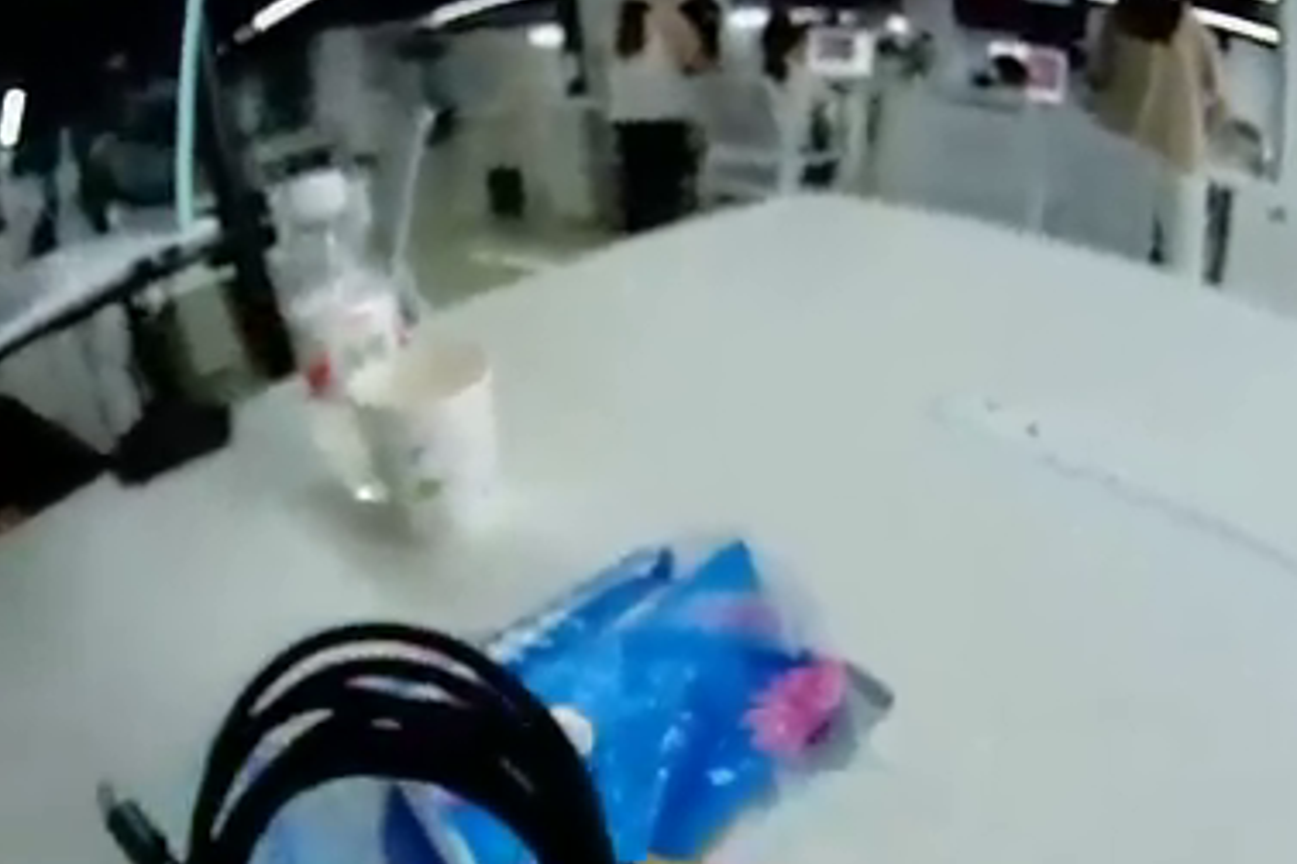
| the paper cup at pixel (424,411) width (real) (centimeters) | 5.7 |
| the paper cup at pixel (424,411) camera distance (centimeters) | 30.0 |
